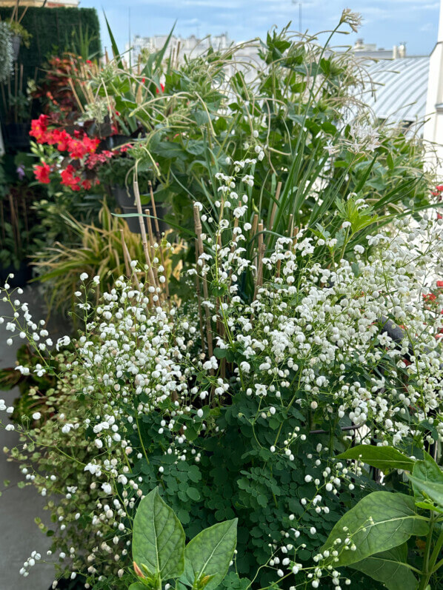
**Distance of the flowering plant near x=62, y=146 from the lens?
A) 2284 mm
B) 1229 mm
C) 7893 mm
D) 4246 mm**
A)

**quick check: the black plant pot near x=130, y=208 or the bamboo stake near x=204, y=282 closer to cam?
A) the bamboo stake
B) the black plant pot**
A)

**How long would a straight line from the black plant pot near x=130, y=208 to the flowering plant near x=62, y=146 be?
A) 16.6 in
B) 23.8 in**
A)

